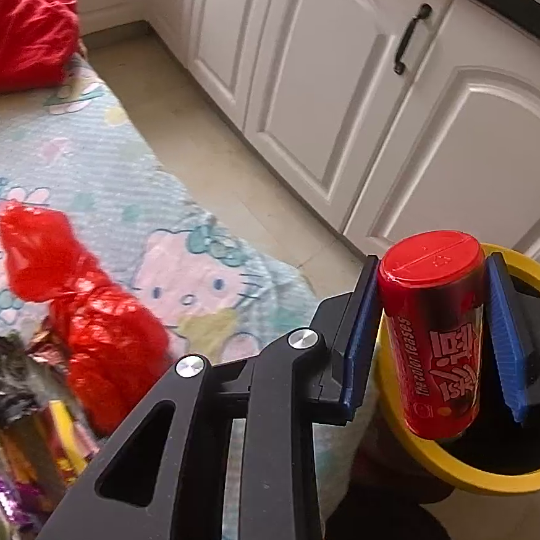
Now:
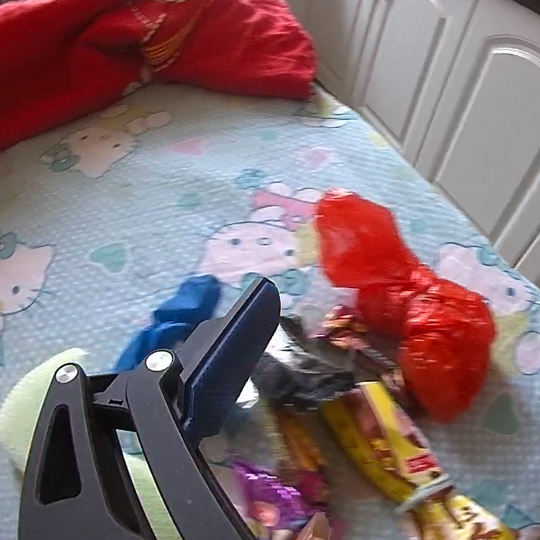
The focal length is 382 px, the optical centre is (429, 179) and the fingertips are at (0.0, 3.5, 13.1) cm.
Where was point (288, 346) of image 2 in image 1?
out of view
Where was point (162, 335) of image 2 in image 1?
out of view
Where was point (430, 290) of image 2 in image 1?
[88, 303]
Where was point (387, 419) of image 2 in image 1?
[67, 440]
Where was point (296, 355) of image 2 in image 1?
out of view
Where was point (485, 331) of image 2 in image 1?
[136, 349]
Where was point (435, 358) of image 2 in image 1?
[83, 381]
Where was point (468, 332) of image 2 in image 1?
[112, 353]
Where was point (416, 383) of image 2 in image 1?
[84, 404]
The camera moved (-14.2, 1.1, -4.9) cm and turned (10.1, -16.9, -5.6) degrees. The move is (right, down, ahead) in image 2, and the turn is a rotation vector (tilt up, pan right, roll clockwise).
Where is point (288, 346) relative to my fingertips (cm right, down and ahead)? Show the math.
Match in image 1: out of view, so can't triangulate
Depth by eye ≈ 16.8 cm
Right of the camera ≈ -7.0 cm
Down from the camera ≈ 8.4 cm
Offset = (right, down, depth) − fingertips = (-7.0, 8.4, 16.8) − (0.0, 3.5, 13.1) = (-7.0, 4.9, 3.7) cm
Is that point where the fingertips would close? no
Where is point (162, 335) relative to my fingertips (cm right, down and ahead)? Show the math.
Match in image 1: out of view, so can't triangulate
Depth by eye ≈ 14.4 cm
Right of the camera ≈ -13.3 cm
Down from the camera ≈ 7.8 cm
Offset = (right, down, depth) − fingertips = (-13.3, 7.8, 14.4) − (0.0, 3.5, 13.1) = (-13.3, 4.3, 1.3) cm
Is that point where the fingertips would close? no
